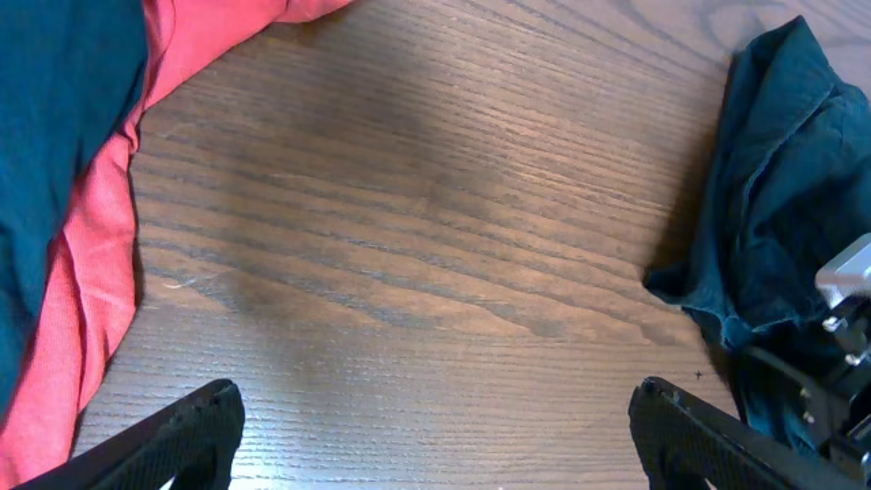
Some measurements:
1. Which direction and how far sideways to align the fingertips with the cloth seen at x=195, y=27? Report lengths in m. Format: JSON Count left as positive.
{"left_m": 0.113}
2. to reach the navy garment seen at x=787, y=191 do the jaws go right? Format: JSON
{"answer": true}
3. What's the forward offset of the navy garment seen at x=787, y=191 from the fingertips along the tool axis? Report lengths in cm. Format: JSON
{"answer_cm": 20.7}
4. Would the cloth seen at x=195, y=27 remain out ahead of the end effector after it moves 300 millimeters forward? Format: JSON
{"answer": false}
